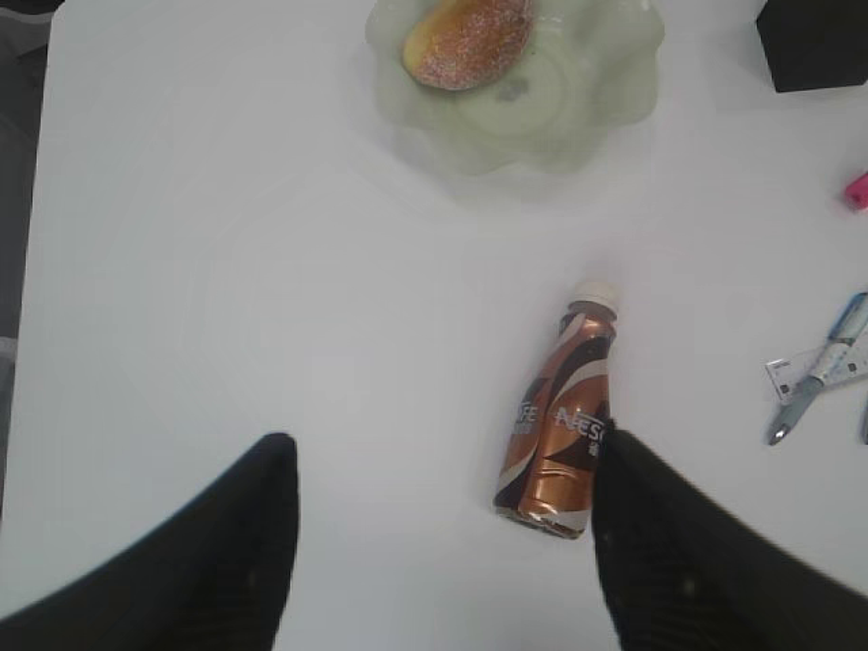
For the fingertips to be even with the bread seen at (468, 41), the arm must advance 42 centimetres.
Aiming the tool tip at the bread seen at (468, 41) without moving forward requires 2 centimetres to the right and 8 centimetres up.
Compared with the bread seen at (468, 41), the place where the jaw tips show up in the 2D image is lower.
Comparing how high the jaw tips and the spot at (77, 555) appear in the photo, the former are higher.
